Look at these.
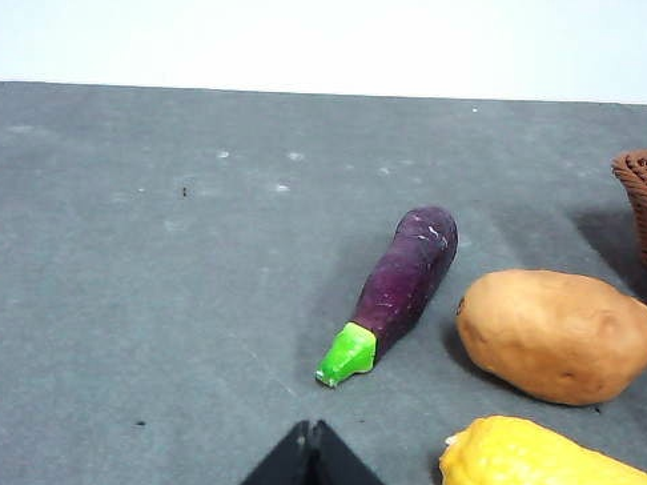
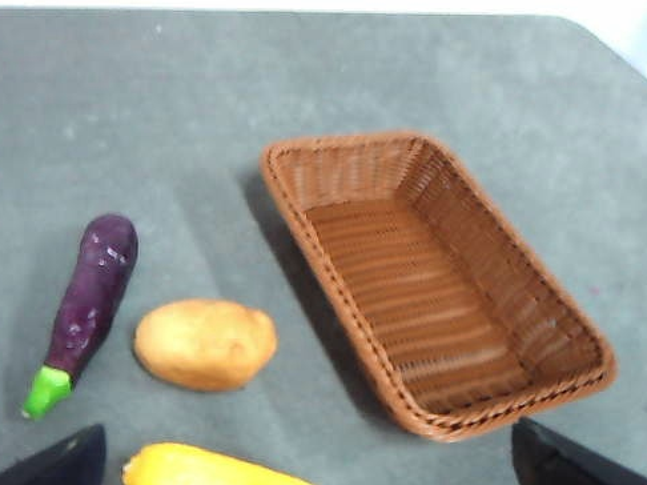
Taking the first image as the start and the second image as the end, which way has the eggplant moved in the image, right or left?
Left

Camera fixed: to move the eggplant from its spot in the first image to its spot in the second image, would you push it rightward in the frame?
No

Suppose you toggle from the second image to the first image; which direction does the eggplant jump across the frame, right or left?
Right

